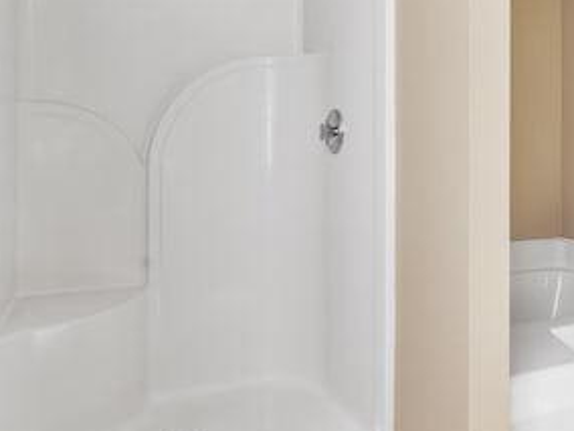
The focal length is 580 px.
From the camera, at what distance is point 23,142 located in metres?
2.30

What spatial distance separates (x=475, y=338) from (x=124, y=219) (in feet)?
5.01

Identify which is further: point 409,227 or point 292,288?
point 292,288

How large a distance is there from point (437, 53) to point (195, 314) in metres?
1.51

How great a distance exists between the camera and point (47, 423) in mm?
1967

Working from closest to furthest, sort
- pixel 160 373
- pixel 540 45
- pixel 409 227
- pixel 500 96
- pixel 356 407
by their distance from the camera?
pixel 500 96 < pixel 409 227 < pixel 356 407 < pixel 160 373 < pixel 540 45

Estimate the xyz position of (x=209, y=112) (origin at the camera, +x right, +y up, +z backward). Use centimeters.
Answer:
(-32, 45, -247)

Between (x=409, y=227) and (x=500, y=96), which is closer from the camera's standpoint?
(x=500, y=96)

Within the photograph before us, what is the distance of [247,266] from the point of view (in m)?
2.54

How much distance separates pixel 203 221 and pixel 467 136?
1380mm

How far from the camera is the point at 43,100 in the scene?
2337 mm

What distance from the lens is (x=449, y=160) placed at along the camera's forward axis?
58.5 inches

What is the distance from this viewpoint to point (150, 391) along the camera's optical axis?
2386mm

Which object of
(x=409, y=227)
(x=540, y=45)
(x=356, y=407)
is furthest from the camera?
(x=540, y=45)

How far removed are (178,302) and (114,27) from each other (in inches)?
45.0

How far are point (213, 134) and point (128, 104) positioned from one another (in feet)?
1.18

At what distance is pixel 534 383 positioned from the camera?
1.70 metres

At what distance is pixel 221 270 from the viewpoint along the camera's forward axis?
2.53 metres

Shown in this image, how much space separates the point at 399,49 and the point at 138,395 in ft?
4.99

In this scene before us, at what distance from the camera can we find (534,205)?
3.02 m

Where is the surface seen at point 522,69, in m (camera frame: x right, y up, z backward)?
(1.28, 0.79, -2.91)

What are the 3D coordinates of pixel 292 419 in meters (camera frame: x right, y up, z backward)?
(0.04, -0.71, -2.20)

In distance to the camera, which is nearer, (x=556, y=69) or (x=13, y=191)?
(x=13, y=191)
